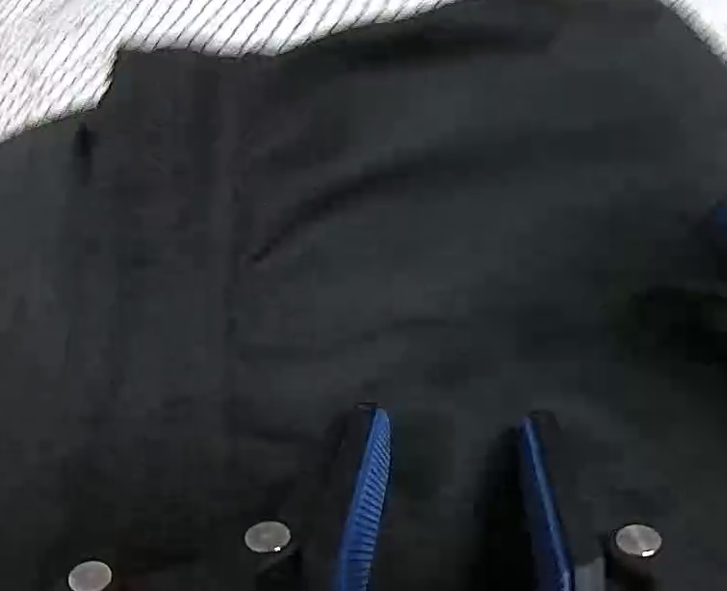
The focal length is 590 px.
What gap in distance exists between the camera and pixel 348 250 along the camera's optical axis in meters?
0.163

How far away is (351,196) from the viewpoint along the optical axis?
0.557 ft

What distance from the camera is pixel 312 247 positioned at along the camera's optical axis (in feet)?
0.537

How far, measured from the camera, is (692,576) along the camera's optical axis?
0.218 feet

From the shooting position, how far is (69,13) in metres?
0.263

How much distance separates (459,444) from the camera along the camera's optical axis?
13.0 centimetres

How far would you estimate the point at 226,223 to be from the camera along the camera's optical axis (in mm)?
167

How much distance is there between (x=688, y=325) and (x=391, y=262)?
0.275ft

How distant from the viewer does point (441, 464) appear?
0.128 m

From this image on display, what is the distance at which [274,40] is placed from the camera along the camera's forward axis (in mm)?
249

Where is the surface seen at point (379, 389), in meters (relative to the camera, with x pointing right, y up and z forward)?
(0.004, -0.022, 0.140)

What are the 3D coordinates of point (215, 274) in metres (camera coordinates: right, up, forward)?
(-0.041, 0.006, 0.161)

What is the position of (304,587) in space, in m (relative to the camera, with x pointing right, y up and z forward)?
(-0.009, -0.040, 0.075)
